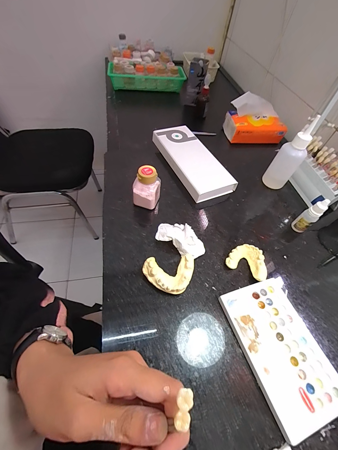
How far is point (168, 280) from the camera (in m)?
0.272
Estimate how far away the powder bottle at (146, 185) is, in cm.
35.1
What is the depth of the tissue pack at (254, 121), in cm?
64.2
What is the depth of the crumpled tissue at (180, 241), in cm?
32.8
